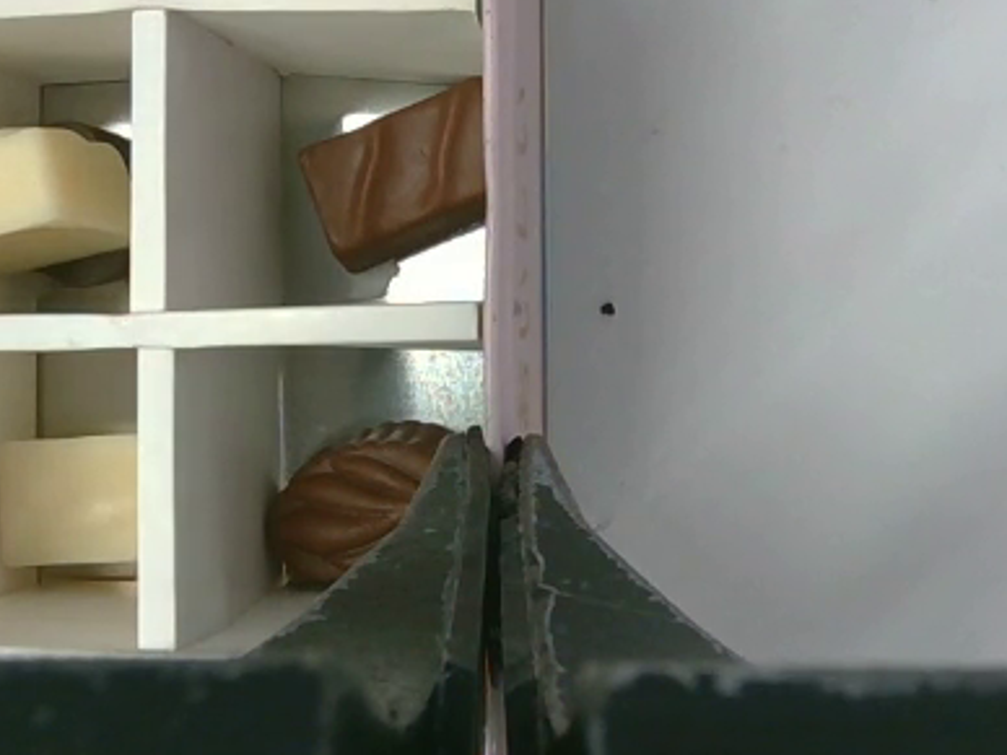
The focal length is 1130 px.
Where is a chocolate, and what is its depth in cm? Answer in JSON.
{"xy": [395, 172], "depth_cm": 17.4}
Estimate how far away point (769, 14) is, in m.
0.213
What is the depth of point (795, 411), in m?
0.213
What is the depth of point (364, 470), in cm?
17.9
